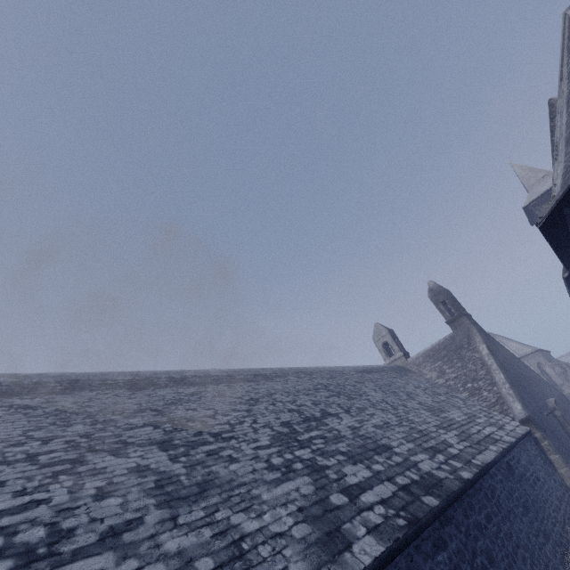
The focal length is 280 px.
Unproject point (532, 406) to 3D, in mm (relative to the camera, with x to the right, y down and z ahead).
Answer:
(12019, 5912, 13859)

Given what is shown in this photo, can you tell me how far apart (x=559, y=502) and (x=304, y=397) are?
8.98 m

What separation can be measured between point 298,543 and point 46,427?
570cm

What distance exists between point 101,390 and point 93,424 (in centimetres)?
254

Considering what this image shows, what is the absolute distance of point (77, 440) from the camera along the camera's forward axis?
580 cm

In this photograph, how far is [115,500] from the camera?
4340mm

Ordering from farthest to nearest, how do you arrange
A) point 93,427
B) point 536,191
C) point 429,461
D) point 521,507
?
1. point 536,191
2. point 521,507
3. point 429,461
4. point 93,427

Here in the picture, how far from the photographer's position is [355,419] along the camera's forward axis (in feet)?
30.8

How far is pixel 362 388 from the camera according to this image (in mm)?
13617

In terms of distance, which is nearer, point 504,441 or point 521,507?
point 521,507

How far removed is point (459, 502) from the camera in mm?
6281

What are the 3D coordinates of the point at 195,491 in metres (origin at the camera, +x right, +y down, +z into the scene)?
(-1.52, 3.50, 4.84)

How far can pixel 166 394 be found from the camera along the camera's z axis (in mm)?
9305

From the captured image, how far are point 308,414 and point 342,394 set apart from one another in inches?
137

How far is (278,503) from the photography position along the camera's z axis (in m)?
4.81

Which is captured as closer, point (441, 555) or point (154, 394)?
point (441, 555)

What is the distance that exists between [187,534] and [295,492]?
2005 millimetres

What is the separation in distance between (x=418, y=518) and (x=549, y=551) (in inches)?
219

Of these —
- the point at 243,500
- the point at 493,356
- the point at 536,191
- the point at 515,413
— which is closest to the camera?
the point at 243,500

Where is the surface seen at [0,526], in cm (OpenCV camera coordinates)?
(-357, 303, 357)

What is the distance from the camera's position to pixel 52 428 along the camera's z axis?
6094mm

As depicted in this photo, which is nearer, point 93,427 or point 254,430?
point 93,427

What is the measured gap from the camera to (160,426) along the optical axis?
702cm
